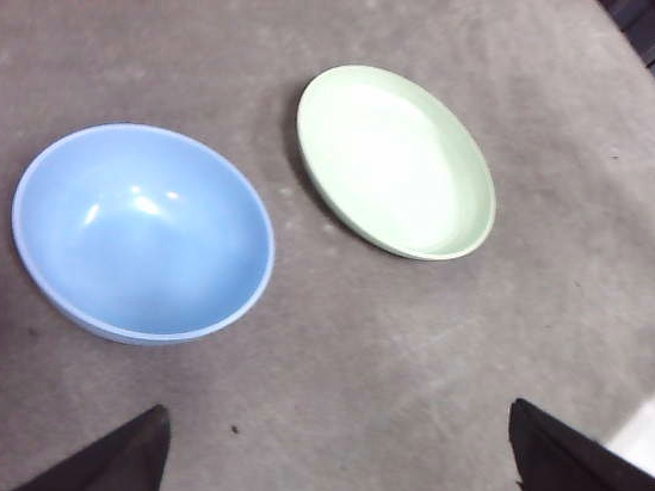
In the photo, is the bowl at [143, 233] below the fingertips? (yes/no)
no

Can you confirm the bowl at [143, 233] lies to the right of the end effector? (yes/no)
no

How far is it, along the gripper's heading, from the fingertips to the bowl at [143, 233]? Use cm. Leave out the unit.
22.7

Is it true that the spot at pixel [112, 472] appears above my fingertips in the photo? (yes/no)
no

